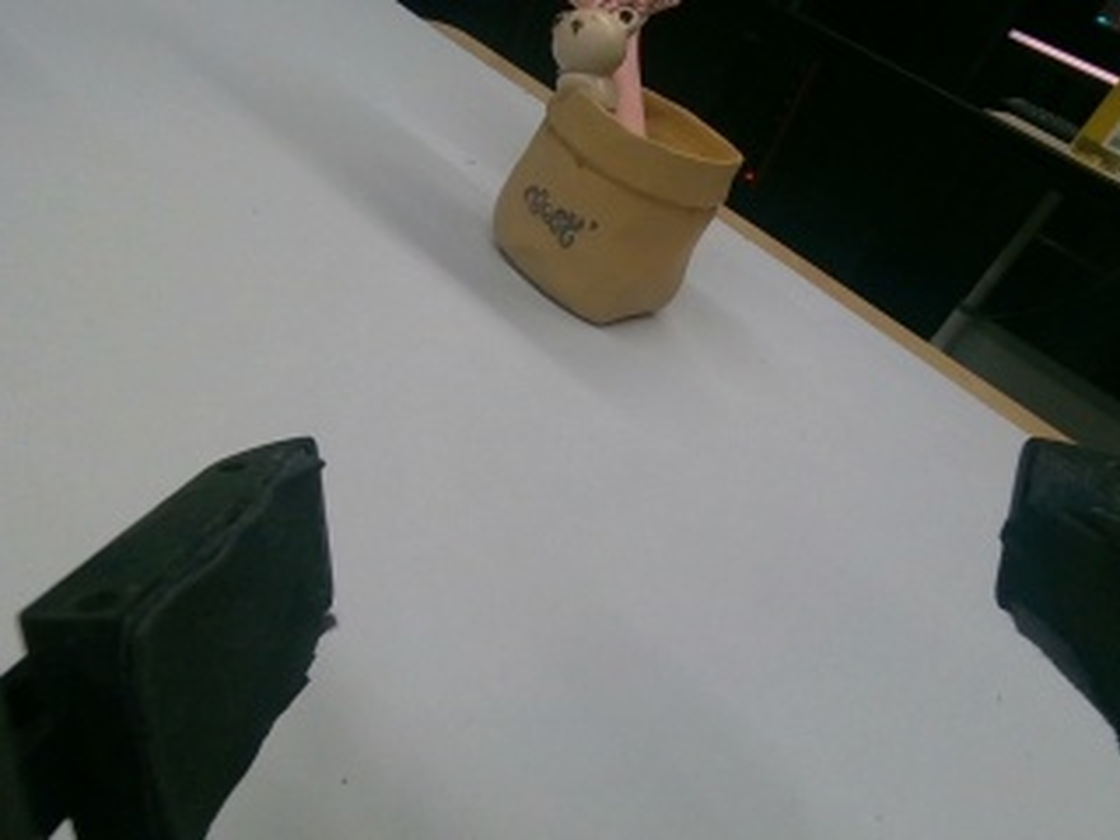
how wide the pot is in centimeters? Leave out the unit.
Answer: 7.8
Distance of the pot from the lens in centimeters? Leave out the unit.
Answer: 28.2
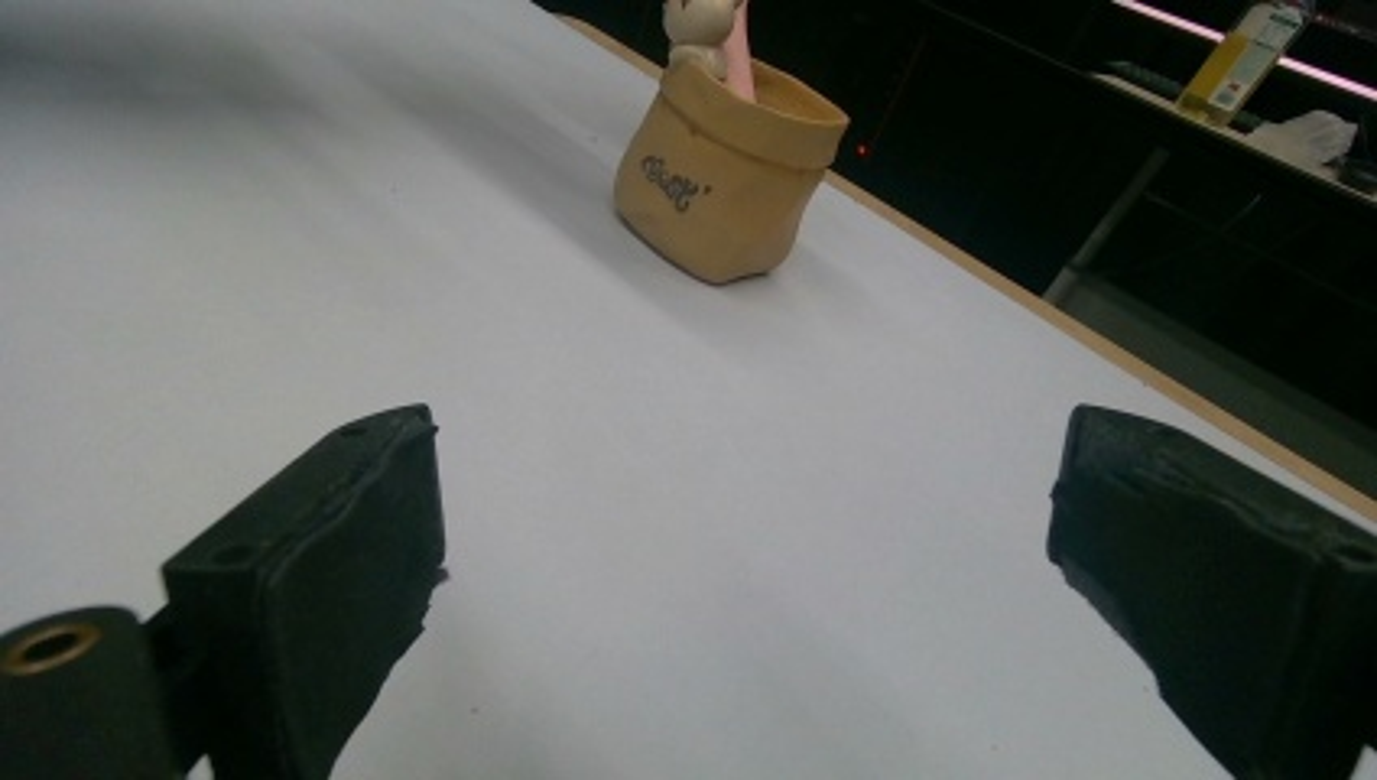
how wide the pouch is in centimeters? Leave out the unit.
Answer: 7.6
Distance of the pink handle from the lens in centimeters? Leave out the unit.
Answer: 28.6
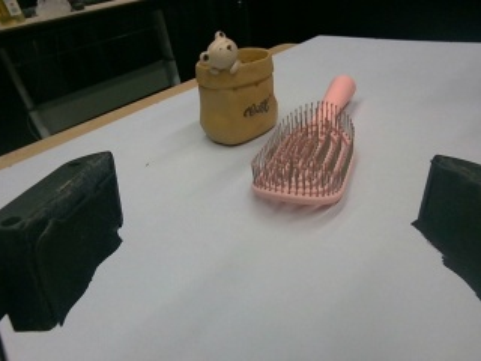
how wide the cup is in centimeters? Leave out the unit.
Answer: 7.5
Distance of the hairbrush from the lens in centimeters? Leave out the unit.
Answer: 26.3
